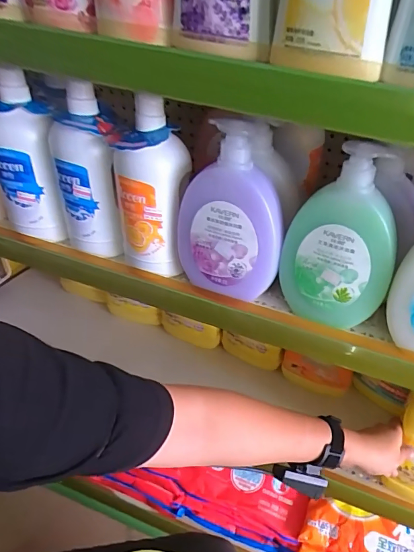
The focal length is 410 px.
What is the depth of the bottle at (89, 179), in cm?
54.6
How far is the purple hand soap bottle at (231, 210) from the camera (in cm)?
51.5
